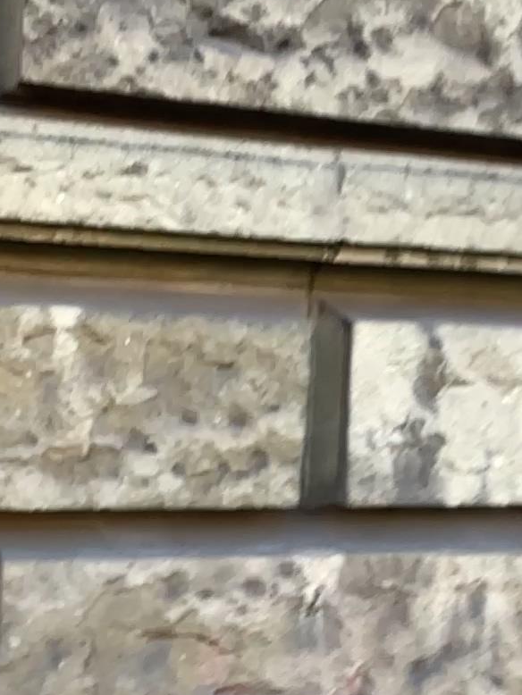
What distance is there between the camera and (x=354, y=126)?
6.16 ft

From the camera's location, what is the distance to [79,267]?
1818mm

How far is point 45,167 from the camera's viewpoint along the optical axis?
1714mm

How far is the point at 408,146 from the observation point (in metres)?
1.90

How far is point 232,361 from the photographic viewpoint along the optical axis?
1833 mm

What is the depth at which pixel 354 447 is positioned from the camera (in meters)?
1.90

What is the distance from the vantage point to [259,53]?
183 cm

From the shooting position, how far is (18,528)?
1774 mm
